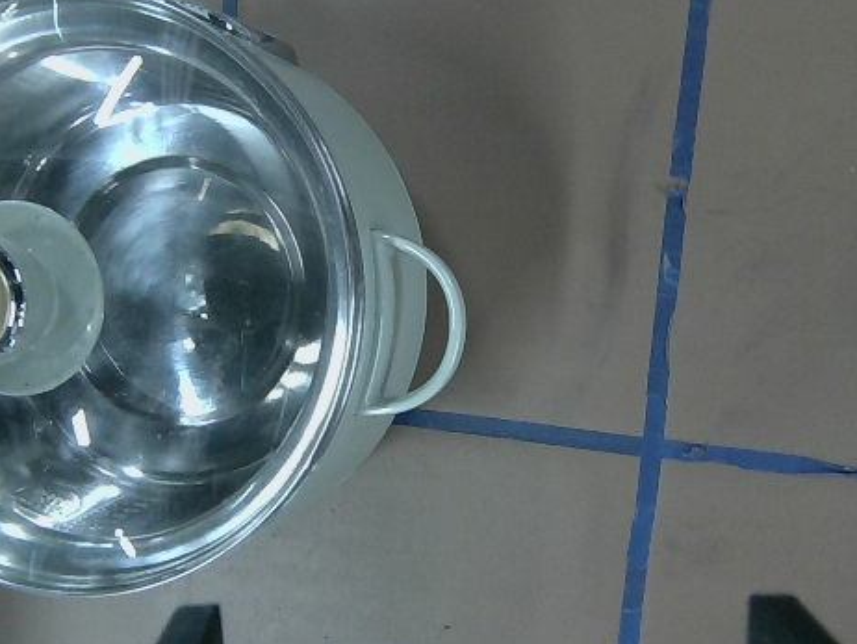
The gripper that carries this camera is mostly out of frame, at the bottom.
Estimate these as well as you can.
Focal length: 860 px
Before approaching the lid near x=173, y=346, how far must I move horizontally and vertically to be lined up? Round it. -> 13 cm left, 1 cm up
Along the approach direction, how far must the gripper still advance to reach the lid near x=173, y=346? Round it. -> 27 cm
